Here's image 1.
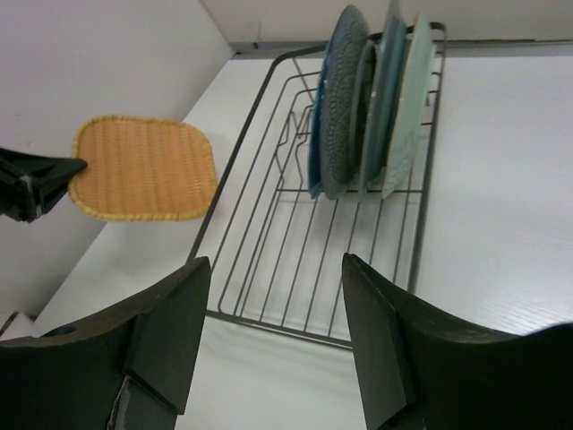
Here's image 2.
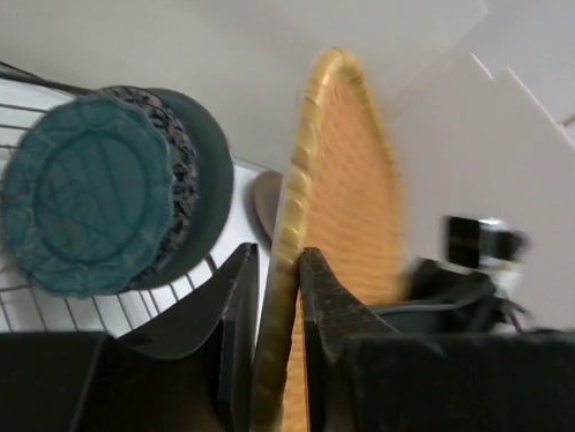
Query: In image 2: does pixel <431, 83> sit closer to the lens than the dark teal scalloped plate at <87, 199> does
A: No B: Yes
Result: A
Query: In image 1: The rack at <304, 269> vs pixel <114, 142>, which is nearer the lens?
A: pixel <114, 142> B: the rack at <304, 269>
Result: B
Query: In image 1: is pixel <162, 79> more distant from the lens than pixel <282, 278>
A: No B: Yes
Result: B
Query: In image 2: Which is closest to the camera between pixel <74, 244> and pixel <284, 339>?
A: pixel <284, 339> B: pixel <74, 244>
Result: A
